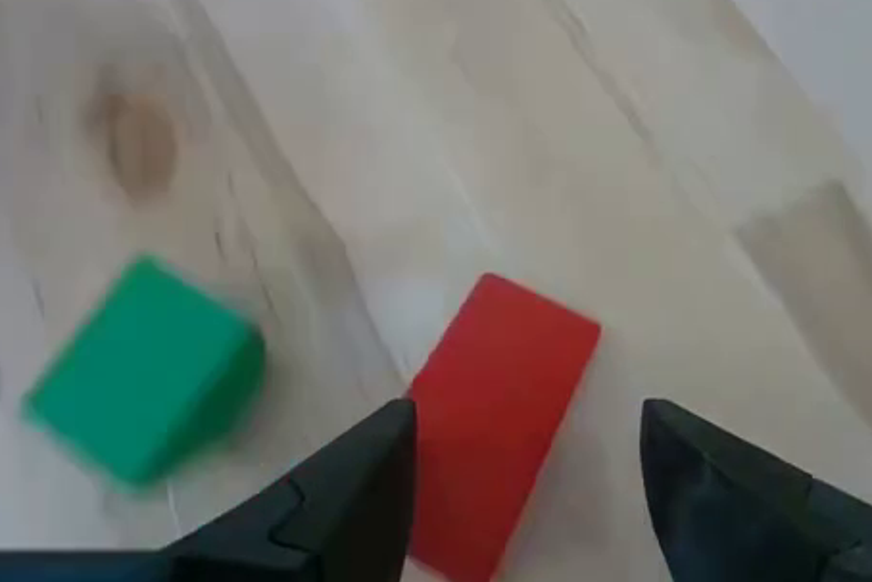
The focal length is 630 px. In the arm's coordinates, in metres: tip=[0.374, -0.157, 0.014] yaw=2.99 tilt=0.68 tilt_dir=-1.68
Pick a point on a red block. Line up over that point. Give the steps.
Red block: pixel (504, 423)
Where the gripper would land: (531, 445)
Offset right in the picture ~ -0.006 m
Offset up in the picture ~ 0.005 m
Picture right, in the arm's axes = (cos(yaw), sin(yaw)) = (cos(2.99), sin(2.99)) = (-0.989, 0.151)
Picture up, in the arm's axes = (-sin(yaw), cos(yaw)) = (-0.151, -0.989)
Move = offset right * picture right + offset up * picture up = -0.006 * (-0.989, 0.151) + 0.005 * (-0.151, -0.989) = (0.005, -0.006) m
Target = tip + move = (0.374, -0.157) + (0.005, -0.006) = (0.379, -0.163) m
Length of the move = sqrt(0.005**2 + (-0.006)**2) = 0.008 m
Lined up already (within 0.02 m)? 0.008 < 0.02, so yes
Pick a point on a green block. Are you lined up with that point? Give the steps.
Green block: pixel (145, 371)
Where the gripper would land: (531, 445)
Offset right in the picture ~ -0.073 m
Offset up in the picture ~ 0.011 m
Picture right, in the arm's axes = (cos(yaw), sin(yaw)) = (cos(2.99), sin(2.99)) = (-0.989, 0.151)
Picture up, in the arm's axes = (-sin(yaw), cos(yaw)) = (-0.151, -0.989)
Move = offset right * picture right + offset up * picture up = -0.073 * (-0.989, 0.151) + 0.011 * (-0.151, -0.989) = (0.071, -0.022) m
Target = tip + move = (0.374, -0.157) + (0.071, -0.022) = (0.445, -0.179) m
Length of the move = sqrt(0.071**2 + (-0.022)**2) = 0.074 m
Lined up (within 0.02 m)? 0.074 >= 0.02, so no
